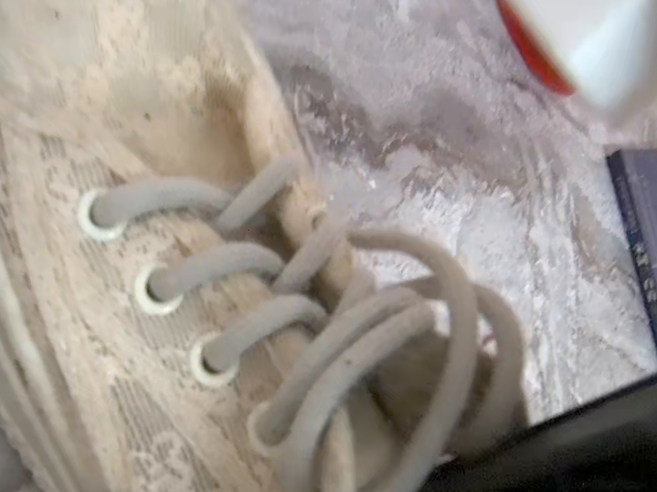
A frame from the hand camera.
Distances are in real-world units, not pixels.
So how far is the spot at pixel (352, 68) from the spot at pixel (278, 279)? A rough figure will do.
15 cm
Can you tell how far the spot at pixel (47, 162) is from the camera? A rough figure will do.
About 12 cm.
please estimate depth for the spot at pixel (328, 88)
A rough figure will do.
24 cm from the camera.
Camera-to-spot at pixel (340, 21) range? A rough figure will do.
It's about 26 cm away.
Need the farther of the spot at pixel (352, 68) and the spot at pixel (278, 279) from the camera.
That would be the spot at pixel (352, 68).
